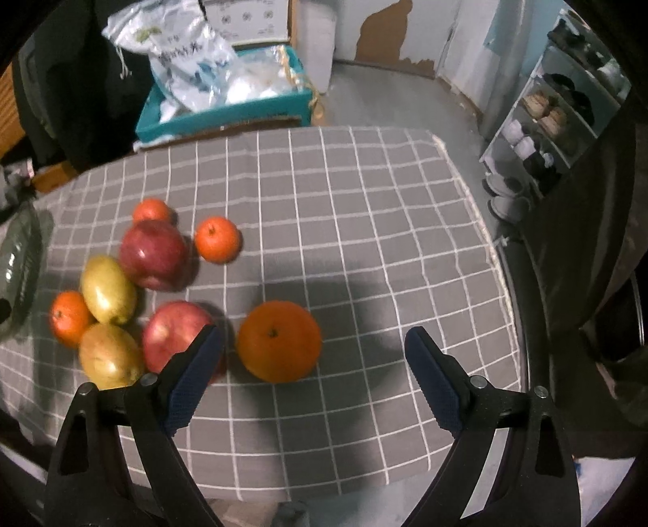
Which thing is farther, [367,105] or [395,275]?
[367,105]

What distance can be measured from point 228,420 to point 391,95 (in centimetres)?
139.3

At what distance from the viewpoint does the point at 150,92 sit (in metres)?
0.375

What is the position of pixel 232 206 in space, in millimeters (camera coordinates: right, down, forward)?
(-92, -63, 268)

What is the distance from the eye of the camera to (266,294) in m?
0.235

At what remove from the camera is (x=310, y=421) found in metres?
0.179

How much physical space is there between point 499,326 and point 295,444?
227 mm

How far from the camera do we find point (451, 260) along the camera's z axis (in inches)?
9.19

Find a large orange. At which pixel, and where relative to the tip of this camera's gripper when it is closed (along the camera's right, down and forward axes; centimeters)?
[278,341], offset (-2.5, 1.8, 3.6)

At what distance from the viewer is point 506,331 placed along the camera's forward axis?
196 mm

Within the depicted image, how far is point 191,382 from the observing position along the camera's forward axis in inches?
3.01

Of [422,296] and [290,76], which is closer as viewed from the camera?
[422,296]

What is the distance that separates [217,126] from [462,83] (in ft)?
5.071

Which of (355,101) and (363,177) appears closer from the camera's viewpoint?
(363,177)

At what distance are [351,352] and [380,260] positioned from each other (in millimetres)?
96

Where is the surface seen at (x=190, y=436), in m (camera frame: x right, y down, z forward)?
(-0.106, 0.151, 0.158)

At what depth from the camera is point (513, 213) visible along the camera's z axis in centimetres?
70.0

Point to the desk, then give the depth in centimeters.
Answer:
(365,203), 27.5 centimeters

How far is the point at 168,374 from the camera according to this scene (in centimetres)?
7.0
